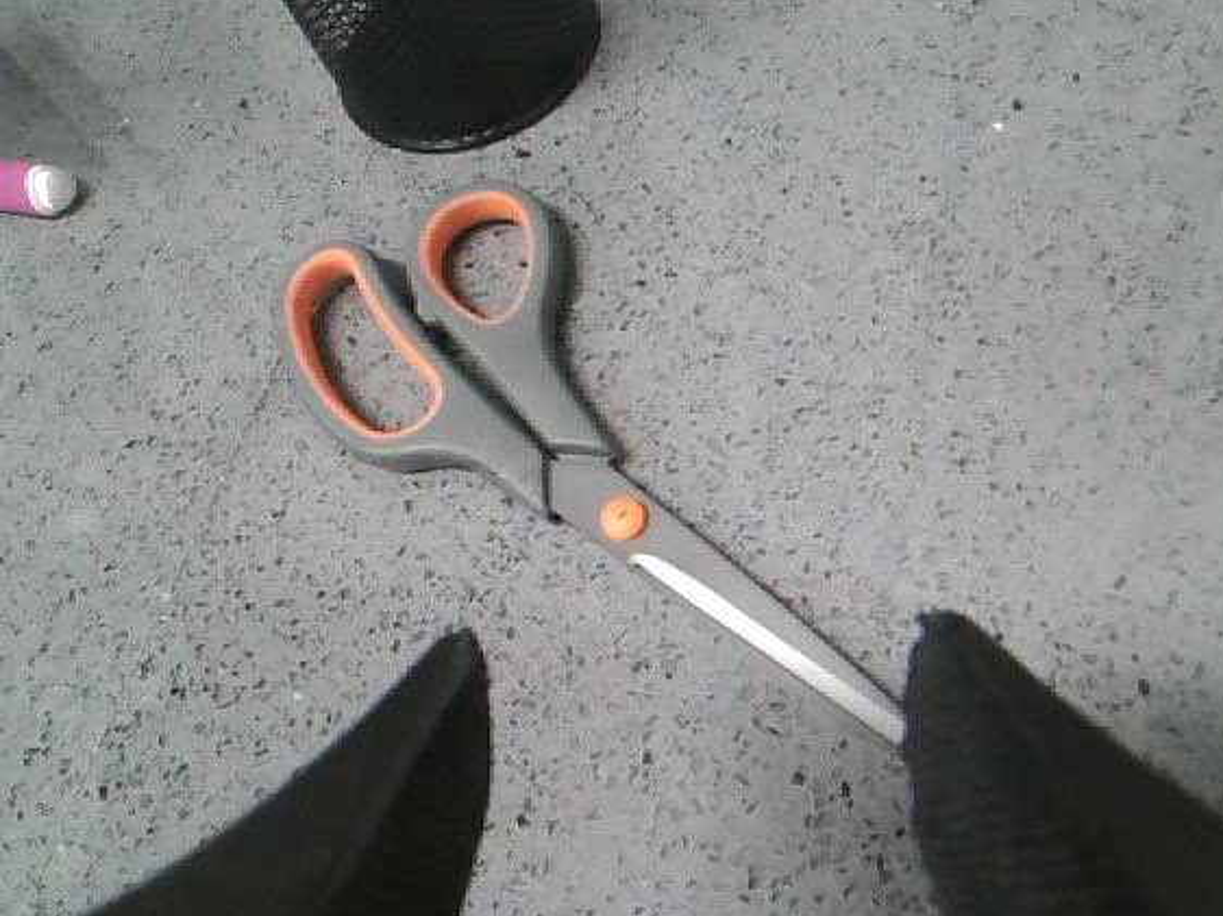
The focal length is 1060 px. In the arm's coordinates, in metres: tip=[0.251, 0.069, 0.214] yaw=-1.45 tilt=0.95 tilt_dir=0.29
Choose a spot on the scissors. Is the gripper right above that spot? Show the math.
Scissors: pixel (505, 414)
Going straight down, the gripper lands at: (834, 862)
Error right in the picture ≈ -0.068 m
Error up in the picture ≈ 0.101 m
Picture right, in the arm's axes = (cos(yaw), sin(yaw)) = (cos(-1.45), sin(-1.45)) = (0.121, -0.993)
Picture up, in the arm's axes = (-sin(yaw), cos(yaw)) = (0.993, 0.121)
Move = error right * picture right + error up * picture up = -0.068 * (0.121, -0.993) + 0.101 * (0.993, 0.121) = (0.092, 0.080) m
New position = tip + move = (0.251, 0.069) + (0.092, 0.080) = (0.343, 0.149) m
Distance to move = sqrt(0.092^2 + 0.080^2) = 0.122 m
Lined up (within 0.02 m)? 0.122 >= 0.02, so no
